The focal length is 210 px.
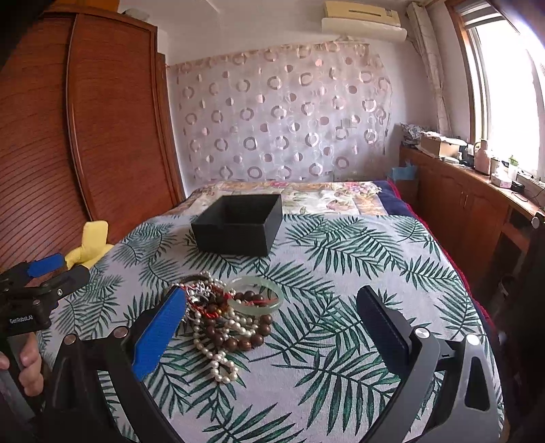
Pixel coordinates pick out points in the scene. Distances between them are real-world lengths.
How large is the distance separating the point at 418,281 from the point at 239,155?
218.4 centimetres

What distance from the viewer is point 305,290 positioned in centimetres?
25.6

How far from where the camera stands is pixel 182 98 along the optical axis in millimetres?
1872

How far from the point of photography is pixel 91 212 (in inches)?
27.98

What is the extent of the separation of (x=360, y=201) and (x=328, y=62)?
5.003ft

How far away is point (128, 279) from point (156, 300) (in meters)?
0.097

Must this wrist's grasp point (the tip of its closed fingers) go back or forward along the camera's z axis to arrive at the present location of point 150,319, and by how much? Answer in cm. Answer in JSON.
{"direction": "back", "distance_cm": 5.6}

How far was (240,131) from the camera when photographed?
202.6 cm

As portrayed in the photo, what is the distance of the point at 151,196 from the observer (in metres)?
1.176

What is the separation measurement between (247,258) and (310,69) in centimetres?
210.8

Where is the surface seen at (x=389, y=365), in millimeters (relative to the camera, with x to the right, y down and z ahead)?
(47, 54, 61)

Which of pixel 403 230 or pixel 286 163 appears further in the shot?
pixel 286 163

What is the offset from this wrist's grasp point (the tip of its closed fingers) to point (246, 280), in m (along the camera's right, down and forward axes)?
(-0.035, 0.034, 0.154)

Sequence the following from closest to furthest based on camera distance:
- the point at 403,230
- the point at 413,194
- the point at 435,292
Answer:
the point at 435,292 → the point at 403,230 → the point at 413,194

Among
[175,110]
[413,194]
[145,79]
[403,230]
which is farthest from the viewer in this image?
[175,110]

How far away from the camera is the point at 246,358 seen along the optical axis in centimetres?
18.0

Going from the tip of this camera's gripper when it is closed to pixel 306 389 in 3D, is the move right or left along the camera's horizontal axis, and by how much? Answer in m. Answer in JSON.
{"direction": "right", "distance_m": 0.029}

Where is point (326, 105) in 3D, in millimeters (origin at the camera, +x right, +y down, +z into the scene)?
(545, -1230, 1772)

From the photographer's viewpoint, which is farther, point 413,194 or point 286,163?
point 286,163

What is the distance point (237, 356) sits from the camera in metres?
0.182

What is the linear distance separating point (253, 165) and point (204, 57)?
1.409 metres

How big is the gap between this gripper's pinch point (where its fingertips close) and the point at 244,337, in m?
0.102

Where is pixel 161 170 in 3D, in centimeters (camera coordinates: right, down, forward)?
(-75.9, -41.0, 126.1)

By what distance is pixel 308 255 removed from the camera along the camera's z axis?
0.319 m

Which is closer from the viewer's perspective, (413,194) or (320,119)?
(413,194)

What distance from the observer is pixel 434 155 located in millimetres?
1242

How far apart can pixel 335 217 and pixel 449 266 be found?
24.9 centimetres
